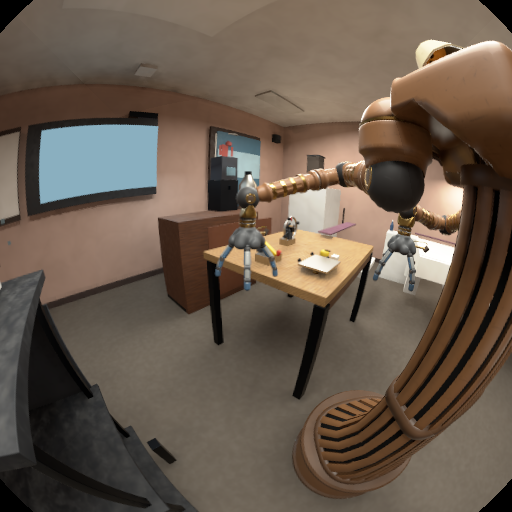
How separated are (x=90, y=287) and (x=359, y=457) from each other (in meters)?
3.083

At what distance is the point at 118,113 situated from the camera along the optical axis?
1756 mm

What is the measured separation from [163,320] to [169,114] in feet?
9.063

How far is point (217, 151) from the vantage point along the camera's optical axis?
9.909 feet

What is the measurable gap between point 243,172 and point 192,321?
2782 millimetres

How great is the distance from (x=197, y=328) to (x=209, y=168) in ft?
8.016

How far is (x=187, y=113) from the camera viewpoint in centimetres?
249.0

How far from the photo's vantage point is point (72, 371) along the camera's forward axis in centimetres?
42.3

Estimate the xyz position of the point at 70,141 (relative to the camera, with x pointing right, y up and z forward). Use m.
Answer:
(-2.100, 1.296, 1.364)

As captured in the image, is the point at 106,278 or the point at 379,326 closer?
the point at 379,326

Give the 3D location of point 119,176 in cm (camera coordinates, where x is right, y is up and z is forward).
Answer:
(-167.8, 97.7, 199.4)

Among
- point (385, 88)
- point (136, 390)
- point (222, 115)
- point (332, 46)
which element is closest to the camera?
point (136, 390)

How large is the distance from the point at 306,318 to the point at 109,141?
3.050m

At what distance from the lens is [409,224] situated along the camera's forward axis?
619mm

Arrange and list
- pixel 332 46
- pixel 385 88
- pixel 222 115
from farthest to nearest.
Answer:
pixel 222 115 > pixel 385 88 > pixel 332 46

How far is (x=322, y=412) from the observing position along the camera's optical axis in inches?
28.81

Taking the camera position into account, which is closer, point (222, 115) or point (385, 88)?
point (385, 88)

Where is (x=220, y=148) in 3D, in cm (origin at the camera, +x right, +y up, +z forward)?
(-58.7, 177.9, 303.1)

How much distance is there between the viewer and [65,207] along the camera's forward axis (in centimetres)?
163.6

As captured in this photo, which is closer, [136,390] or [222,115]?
[136,390]

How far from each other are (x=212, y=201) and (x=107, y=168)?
1419 millimetres

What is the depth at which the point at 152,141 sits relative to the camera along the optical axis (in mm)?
2167

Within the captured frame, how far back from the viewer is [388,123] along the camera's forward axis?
0.241 m
